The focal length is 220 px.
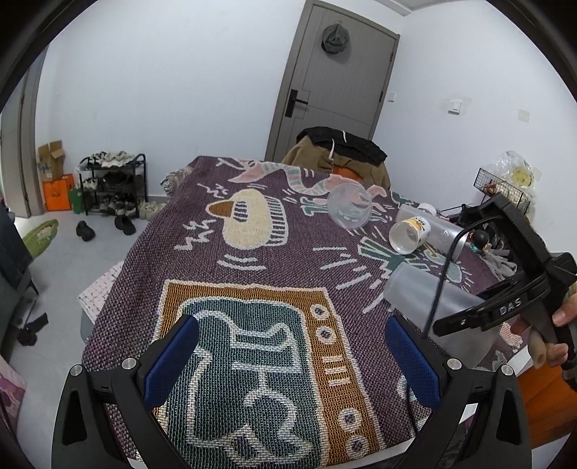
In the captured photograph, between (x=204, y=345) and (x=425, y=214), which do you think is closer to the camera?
(x=204, y=345)

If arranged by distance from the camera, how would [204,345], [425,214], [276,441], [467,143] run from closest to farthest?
[276,441] < [204,345] < [425,214] < [467,143]

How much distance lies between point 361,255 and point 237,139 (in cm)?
159.1

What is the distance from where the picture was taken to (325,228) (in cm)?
39.7

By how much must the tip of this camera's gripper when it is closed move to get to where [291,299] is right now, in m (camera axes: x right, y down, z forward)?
(0.002, 0.019, 0.106)

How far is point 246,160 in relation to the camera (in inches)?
20.74

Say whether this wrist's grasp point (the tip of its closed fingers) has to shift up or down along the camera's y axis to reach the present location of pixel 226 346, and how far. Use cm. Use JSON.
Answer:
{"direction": "down", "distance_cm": 4.7}

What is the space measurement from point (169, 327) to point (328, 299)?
172mm

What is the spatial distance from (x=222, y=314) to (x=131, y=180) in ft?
5.877

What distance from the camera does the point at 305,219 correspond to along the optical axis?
1.348ft

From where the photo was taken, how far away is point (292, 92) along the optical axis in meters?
1.403

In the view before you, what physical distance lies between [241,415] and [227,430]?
0.018 metres

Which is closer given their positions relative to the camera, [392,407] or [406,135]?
[392,407]

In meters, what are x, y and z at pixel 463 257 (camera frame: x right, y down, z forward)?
(0.465, 0.018, 0.465)

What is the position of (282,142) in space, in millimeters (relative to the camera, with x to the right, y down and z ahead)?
(-60, -873, 1649)

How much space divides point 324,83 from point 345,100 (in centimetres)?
23.0

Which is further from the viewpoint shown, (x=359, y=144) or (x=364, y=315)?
(x=359, y=144)

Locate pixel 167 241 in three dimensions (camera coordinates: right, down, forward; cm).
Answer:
(-15.0, -1.1, 24.2)

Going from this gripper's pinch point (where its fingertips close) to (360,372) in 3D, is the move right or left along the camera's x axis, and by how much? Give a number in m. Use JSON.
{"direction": "right", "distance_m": 0.065}

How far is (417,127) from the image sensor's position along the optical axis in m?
1.181

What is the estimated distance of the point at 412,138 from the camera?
1249mm

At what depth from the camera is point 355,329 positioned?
219 mm

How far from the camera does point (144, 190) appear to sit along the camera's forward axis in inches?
62.00

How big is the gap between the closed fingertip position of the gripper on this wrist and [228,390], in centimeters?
8.7

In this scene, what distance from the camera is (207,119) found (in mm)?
1410

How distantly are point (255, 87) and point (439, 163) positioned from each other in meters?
1.390

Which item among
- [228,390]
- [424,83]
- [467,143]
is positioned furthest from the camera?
[424,83]
